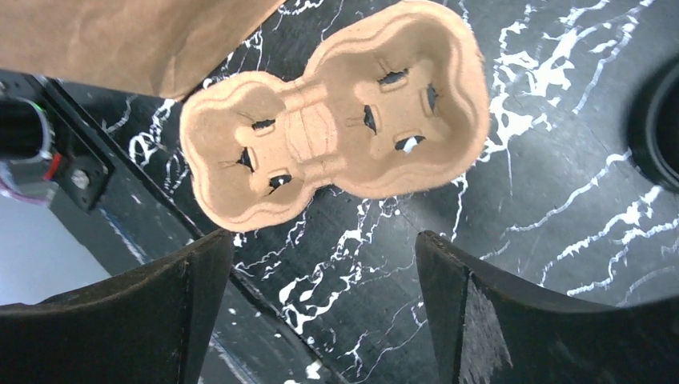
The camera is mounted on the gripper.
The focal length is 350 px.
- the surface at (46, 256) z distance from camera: 419 millimetres.
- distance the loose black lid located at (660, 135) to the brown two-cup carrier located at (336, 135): 176 millimetres.
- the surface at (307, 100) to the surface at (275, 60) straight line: 70 millimetres.
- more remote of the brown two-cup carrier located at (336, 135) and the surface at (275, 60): The surface at (275, 60).
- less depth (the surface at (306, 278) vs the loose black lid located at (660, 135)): The loose black lid located at (660, 135).
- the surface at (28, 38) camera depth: 185 millimetres.
